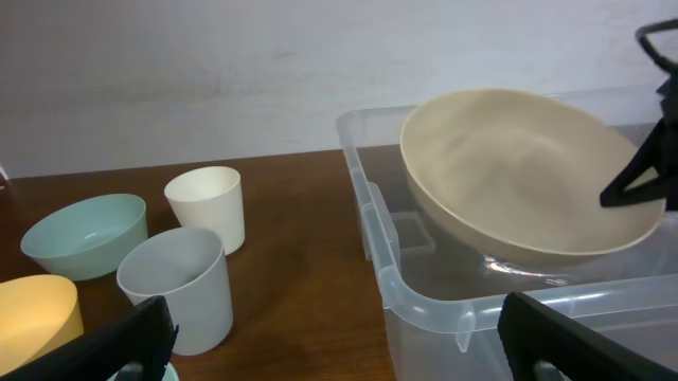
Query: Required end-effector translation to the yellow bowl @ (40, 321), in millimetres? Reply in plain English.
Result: Looks like 269 millimeters left, 167 millimeters down and 152 millimeters forward.
